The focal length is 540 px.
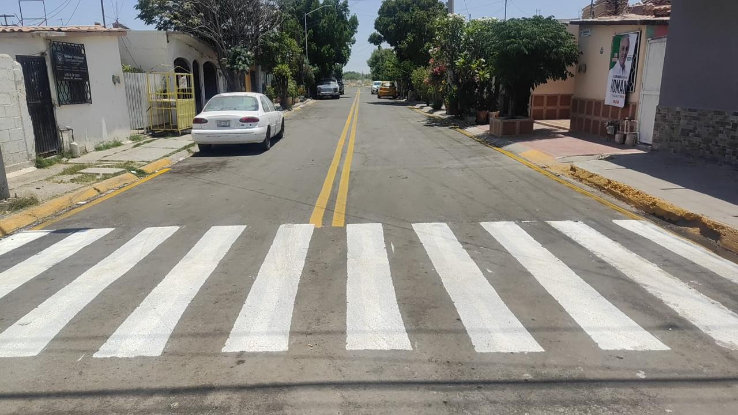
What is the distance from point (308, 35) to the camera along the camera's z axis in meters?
56.1

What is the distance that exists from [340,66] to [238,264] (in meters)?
74.9

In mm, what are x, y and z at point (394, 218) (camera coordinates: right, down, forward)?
(382, 163, 8203)

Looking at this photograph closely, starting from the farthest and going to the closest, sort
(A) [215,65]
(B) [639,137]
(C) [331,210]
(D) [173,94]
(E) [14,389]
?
1. (A) [215,65]
2. (D) [173,94]
3. (B) [639,137]
4. (C) [331,210]
5. (E) [14,389]

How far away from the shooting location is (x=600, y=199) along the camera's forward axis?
9.49 m

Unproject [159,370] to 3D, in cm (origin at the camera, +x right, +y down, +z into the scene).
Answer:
(-156, 122, 402)

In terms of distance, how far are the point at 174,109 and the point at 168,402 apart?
17.4 meters

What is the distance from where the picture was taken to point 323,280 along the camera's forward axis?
5773mm

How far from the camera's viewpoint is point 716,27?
10.8 m

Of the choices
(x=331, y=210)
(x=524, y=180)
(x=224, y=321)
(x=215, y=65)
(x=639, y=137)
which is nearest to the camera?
(x=224, y=321)

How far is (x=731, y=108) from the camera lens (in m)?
10.5

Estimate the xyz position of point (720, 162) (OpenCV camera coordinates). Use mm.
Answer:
(7012, -903, 10734)

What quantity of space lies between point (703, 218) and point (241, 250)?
6.40m

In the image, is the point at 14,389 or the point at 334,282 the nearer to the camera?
the point at 14,389

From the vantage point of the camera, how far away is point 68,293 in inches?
218

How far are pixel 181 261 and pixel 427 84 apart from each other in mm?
26720

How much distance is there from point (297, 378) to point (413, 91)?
4522 cm

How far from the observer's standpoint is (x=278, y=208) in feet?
29.2

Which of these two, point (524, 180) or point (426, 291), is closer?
point (426, 291)

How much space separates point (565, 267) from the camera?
20.2 feet

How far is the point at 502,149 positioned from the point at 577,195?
6071 millimetres

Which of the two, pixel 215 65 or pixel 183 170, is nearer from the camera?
pixel 183 170

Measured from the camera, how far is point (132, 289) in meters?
5.61
